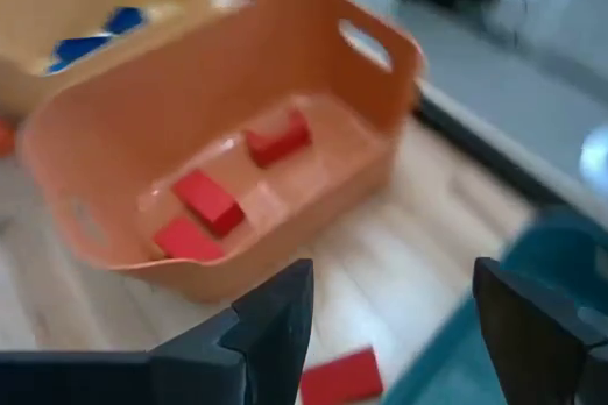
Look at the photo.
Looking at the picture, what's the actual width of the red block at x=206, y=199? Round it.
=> Approx. 3 centimetres
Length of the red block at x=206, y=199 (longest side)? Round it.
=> Approx. 7 centimetres
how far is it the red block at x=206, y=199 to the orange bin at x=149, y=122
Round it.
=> Approx. 10 centimetres
